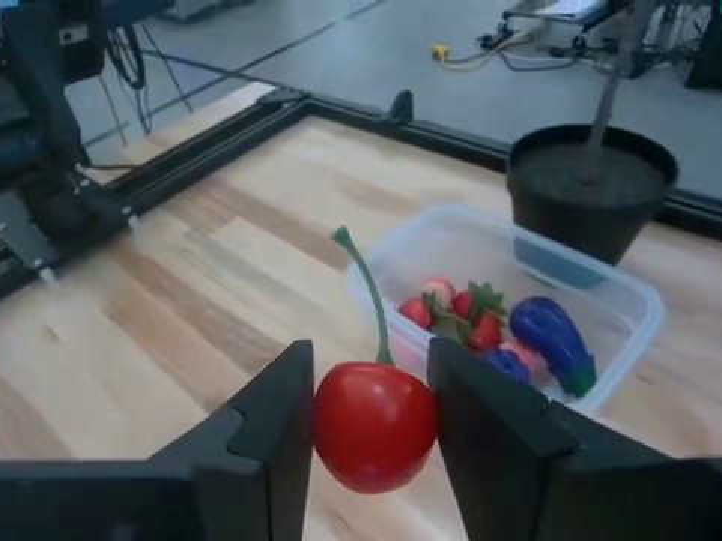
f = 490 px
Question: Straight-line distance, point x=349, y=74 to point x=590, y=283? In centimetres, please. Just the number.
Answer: 300

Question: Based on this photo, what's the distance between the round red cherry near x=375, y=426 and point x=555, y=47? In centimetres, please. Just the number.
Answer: 334

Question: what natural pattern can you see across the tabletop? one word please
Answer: woodgrain

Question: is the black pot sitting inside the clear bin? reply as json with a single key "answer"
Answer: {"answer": "no"}

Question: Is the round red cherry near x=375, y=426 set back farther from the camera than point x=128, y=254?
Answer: no

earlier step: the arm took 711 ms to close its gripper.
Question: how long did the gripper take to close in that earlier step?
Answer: it took 711 ms to close.

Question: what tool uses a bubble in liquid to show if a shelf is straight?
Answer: a spirit level

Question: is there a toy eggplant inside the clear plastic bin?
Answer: yes, there is one

